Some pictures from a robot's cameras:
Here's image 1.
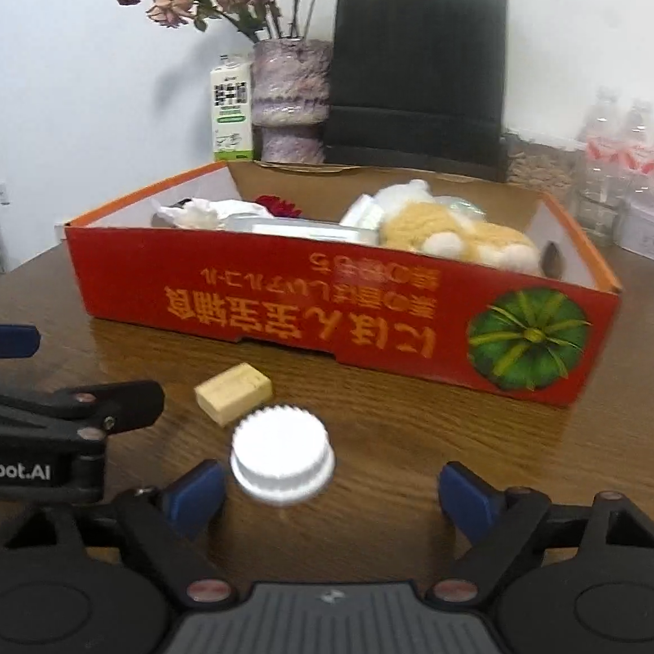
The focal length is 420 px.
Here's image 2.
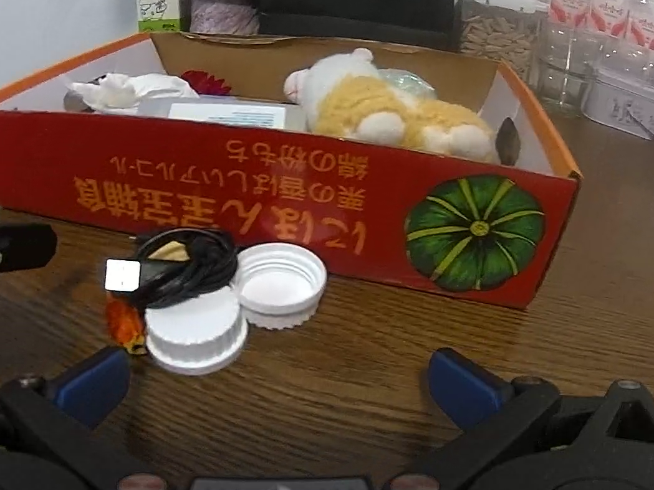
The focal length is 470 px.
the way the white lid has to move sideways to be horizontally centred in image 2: right.
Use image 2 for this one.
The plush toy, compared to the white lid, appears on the right side in the image.
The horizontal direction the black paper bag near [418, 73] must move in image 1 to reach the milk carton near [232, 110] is left.
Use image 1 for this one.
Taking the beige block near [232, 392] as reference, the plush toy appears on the right side in the photo.
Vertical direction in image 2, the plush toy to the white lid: down.
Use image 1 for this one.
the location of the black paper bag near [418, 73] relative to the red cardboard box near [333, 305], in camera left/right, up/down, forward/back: 0.12 meters to the right, 0.37 meters up and 0.26 meters forward
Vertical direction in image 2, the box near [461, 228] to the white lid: down.
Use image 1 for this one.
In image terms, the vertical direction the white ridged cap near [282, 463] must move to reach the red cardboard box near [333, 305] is up.
